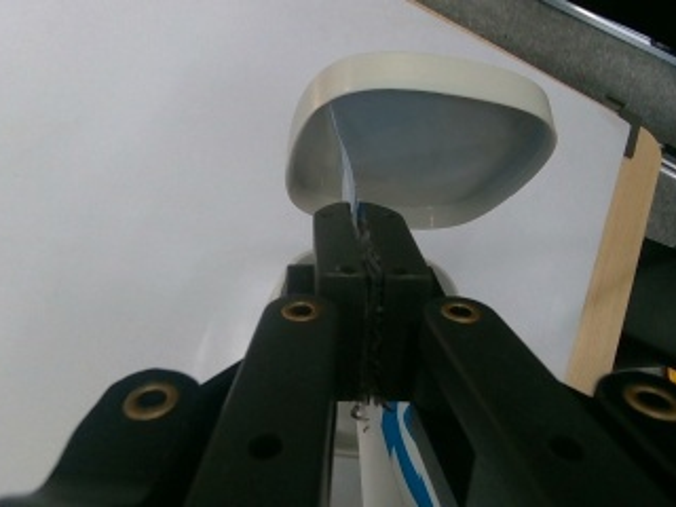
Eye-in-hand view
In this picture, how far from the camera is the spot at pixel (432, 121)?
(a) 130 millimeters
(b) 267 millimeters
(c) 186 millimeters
(a) 130 millimeters
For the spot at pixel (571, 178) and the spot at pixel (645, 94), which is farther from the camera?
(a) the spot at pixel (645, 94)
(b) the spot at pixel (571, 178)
(a) the spot at pixel (645, 94)
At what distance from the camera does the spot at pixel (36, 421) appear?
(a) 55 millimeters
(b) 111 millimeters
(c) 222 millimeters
(c) 222 millimeters
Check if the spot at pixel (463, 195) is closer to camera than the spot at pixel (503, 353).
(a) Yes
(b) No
(b) No
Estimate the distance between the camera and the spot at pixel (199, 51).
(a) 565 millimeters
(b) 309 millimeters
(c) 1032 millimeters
(b) 309 millimeters
